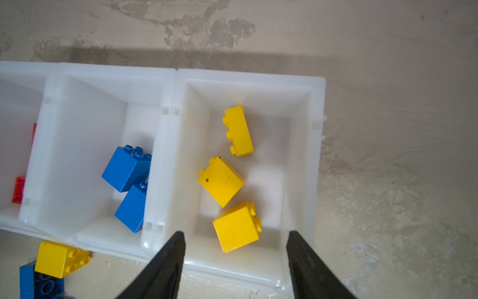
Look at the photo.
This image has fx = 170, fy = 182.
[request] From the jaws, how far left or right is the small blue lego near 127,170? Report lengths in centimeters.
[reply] left 12.0 centimetres
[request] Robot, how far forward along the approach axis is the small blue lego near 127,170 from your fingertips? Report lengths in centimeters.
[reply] 9.6 centimetres
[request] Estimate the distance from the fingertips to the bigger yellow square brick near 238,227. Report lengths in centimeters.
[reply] 7.8 centimetres
